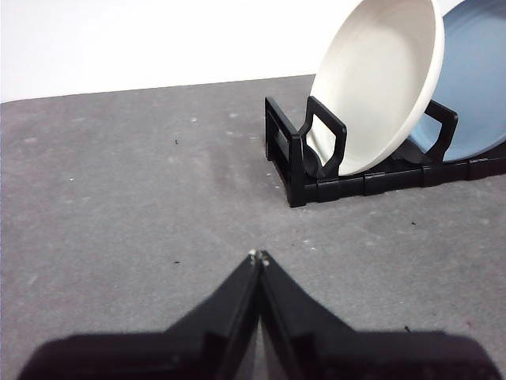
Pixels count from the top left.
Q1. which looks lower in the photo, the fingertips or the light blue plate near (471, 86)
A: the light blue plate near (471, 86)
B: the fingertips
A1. B: the fingertips

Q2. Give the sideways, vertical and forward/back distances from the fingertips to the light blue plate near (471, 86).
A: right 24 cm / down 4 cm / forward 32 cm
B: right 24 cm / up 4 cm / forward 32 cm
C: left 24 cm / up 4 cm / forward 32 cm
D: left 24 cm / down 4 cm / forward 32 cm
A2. B: right 24 cm / up 4 cm / forward 32 cm

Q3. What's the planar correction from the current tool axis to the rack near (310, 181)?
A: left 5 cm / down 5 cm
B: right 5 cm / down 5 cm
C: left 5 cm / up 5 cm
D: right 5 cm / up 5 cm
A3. B: right 5 cm / down 5 cm

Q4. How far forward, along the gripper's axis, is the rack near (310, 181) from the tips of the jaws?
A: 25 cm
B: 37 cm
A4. A: 25 cm

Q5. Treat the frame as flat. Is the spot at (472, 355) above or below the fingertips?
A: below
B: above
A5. A: below

